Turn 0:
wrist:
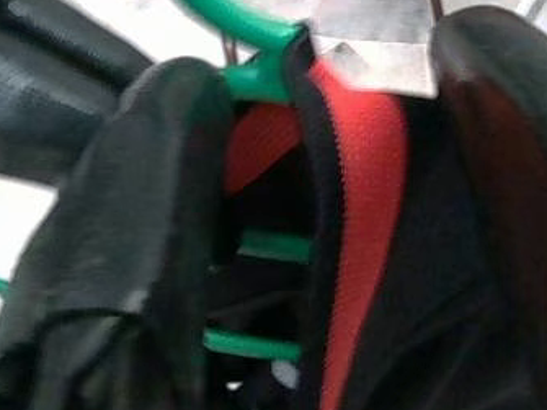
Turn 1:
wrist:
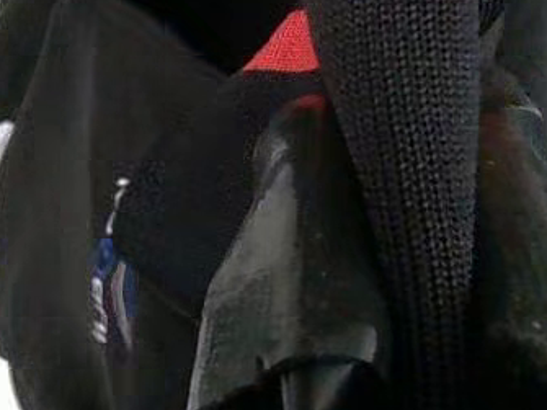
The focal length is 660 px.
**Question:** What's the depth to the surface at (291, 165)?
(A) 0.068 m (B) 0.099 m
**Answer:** A

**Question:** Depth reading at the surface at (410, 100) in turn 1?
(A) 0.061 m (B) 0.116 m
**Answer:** A

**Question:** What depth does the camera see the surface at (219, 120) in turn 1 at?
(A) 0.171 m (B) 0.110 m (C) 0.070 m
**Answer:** B

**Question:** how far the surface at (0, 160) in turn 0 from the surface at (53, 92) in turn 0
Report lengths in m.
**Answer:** 0.017 m

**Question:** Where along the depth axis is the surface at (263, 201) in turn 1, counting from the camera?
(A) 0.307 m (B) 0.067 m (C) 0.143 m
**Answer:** B

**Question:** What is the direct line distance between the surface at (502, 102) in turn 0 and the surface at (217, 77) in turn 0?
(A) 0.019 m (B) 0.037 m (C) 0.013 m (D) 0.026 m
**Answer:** B

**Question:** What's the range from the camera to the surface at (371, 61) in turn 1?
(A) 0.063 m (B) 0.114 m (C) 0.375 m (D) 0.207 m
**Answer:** A

